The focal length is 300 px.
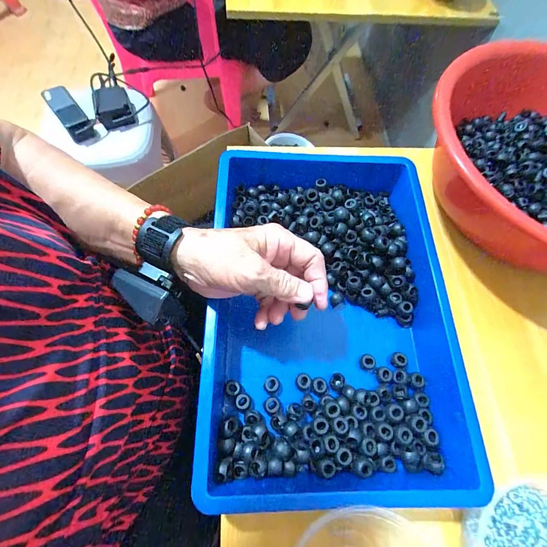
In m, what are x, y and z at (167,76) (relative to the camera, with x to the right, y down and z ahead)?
(-0.287, -0.537, 0.806)

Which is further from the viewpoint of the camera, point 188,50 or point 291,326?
point 188,50

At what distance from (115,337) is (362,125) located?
46.42 inches

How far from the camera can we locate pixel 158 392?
0.308 metres

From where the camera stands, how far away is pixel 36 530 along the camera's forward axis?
6.46 inches

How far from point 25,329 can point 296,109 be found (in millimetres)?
1142

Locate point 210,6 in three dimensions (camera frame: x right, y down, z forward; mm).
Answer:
(-143, -600, 666)

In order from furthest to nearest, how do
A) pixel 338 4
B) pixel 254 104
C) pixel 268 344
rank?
pixel 254 104 > pixel 338 4 > pixel 268 344

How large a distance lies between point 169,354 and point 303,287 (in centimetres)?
18.6

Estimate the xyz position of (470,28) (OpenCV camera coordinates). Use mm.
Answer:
(442, -548, 663)

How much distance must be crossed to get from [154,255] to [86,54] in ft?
5.376

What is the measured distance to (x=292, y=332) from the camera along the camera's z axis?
13.46 inches

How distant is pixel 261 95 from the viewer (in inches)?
42.11

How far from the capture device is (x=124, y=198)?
0.270 m

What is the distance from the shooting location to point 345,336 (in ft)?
1.153

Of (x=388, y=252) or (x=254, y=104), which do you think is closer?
(x=388, y=252)

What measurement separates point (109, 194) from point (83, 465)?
212mm

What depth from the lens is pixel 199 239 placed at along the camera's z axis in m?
0.248

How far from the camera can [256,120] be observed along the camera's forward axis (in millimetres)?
1224

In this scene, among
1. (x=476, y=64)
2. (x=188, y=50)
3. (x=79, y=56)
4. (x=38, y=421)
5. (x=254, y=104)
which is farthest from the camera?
(x=79, y=56)

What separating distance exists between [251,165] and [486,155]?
322 mm

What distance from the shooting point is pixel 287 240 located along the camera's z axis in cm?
26.2

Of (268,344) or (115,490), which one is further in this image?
(268,344)
